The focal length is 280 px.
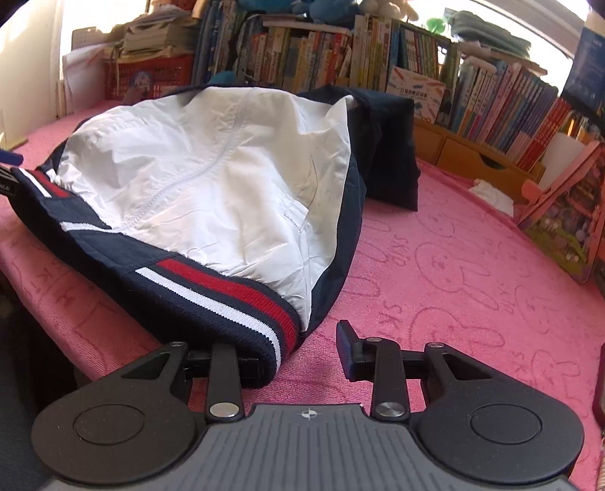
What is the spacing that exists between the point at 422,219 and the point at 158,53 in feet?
2.141

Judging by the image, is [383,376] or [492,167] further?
[492,167]

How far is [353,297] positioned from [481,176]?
48.2 centimetres

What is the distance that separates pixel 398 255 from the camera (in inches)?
10.76

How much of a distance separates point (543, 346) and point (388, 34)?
640mm

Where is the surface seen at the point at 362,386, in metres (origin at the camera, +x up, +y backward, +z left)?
(-0.078, -0.161, -0.033)

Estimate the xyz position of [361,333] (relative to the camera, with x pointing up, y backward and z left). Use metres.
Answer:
(-0.052, -0.194, -0.037)

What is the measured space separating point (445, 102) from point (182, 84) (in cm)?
62.0

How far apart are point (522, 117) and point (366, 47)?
0.381m

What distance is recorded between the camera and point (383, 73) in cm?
52.1

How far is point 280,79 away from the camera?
571mm

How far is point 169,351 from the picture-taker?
0.268 ft

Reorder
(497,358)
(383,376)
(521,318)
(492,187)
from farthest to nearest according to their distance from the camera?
(492,187)
(521,318)
(497,358)
(383,376)

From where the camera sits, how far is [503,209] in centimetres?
43.2

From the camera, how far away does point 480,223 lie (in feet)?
1.263

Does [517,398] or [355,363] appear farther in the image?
[355,363]

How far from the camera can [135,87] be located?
58.2 cm

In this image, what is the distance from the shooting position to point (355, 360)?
0.305 feet

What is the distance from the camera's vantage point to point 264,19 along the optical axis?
0.470 meters

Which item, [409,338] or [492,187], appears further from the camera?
[492,187]

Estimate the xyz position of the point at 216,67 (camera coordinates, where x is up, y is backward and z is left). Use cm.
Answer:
(46.1, -53.9, 22.2)

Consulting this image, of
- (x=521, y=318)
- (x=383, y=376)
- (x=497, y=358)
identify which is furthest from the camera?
(x=521, y=318)

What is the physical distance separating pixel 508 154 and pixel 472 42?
0.882 feet
